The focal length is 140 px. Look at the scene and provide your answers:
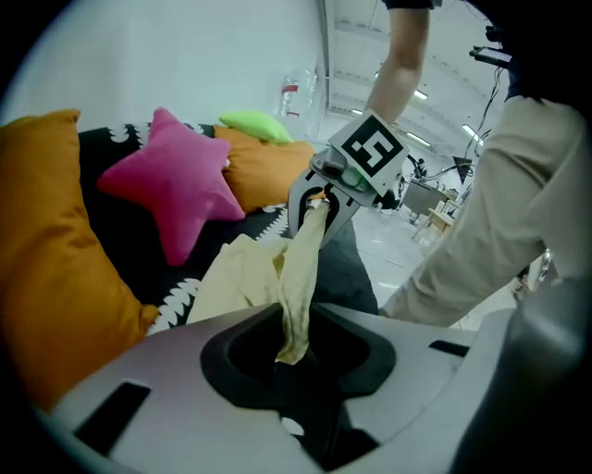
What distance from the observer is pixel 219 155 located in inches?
12.94

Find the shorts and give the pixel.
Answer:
(301,277)

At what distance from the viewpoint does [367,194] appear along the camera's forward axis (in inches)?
7.32

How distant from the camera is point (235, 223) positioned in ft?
1.252

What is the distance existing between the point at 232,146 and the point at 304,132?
3.015 feet

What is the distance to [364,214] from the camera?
2.023 meters

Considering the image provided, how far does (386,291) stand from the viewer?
0.860 m

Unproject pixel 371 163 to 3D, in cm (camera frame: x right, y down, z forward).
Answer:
(9.4, -9.0, 14.6)

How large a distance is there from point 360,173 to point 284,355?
0.220 m

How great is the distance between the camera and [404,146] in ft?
0.408

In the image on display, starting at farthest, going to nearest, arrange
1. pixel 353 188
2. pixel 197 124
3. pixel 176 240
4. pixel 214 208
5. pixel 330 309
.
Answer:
pixel 197 124
pixel 214 208
pixel 176 240
pixel 353 188
pixel 330 309

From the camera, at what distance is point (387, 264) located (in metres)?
1.120

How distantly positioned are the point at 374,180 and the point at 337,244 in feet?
0.842

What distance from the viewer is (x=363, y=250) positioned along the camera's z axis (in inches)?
48.80

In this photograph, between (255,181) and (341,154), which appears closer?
(341,154)

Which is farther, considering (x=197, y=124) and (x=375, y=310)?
(x=197, y=124)

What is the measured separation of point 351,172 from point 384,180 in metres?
0.045

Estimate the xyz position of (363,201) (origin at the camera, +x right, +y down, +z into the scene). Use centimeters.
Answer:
(10.1, -5.2, 19.0)
